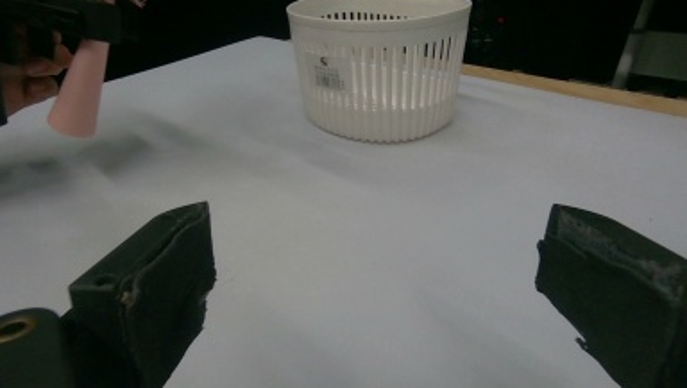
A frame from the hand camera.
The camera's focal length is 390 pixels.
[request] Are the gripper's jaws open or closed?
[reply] The gripper's jaws are open, with a gap between them.
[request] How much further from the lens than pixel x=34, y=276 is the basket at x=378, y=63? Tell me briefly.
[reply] I'd say 62 mm.
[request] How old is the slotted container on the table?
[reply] Can't tell from the photo.
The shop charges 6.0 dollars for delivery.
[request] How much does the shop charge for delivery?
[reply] 6.0 dollars
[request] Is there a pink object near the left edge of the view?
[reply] Yes, there is.
